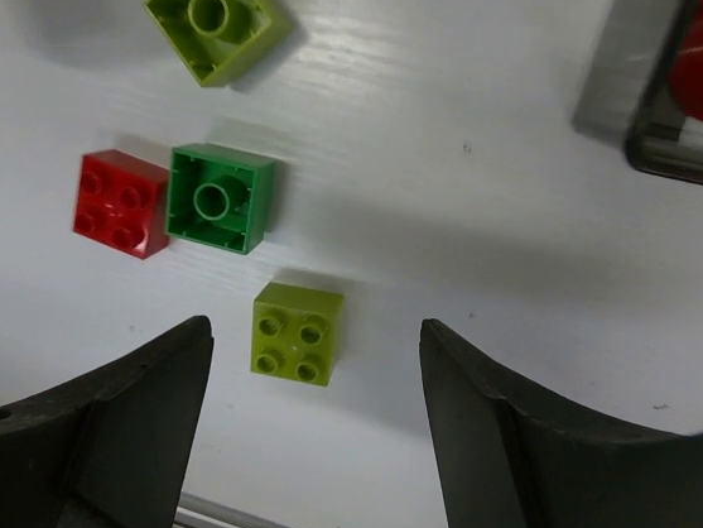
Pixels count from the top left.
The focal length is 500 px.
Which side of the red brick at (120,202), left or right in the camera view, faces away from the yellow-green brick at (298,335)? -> Left
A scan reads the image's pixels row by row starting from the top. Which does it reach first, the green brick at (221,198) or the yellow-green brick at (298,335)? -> The green brick
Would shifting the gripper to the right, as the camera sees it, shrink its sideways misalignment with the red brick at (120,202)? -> No
